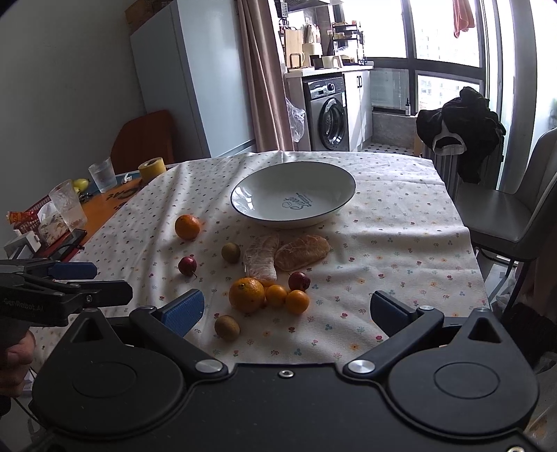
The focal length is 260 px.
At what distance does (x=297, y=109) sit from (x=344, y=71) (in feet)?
2.775

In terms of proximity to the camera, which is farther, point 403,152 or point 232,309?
point 403,152

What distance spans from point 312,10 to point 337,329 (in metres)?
3.204

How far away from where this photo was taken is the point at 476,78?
170.7 centimetres

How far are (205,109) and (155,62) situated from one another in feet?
1.419

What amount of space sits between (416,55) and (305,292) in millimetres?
2850

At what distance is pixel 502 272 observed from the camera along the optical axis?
109.4 centimetres

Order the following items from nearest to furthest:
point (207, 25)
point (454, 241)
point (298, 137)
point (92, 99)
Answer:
point (454, 241) → point (207, 25) → point (92, 99) → point (298, 137)

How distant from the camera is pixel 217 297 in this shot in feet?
0.994

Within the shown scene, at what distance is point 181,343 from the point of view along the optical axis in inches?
2.59

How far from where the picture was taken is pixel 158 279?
332 millimetres

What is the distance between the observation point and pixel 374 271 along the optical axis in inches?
11.90

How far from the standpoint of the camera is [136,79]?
1.165 metres

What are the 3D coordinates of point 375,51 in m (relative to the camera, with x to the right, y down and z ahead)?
(0.990, -1.974, 2.260)

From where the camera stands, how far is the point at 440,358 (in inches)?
2.07

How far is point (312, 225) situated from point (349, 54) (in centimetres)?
277.5

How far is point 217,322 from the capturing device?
0.250m

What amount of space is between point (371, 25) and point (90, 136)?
2851 millimetres

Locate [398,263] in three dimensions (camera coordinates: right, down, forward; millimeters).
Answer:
(142, 44, 306)

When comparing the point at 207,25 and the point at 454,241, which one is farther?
the point at 207,25

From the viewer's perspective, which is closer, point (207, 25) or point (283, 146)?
point (207, 25)

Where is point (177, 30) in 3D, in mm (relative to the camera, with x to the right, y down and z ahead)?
(-486, -890, 834)

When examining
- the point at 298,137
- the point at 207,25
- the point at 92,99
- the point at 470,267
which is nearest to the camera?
the point at 470,267
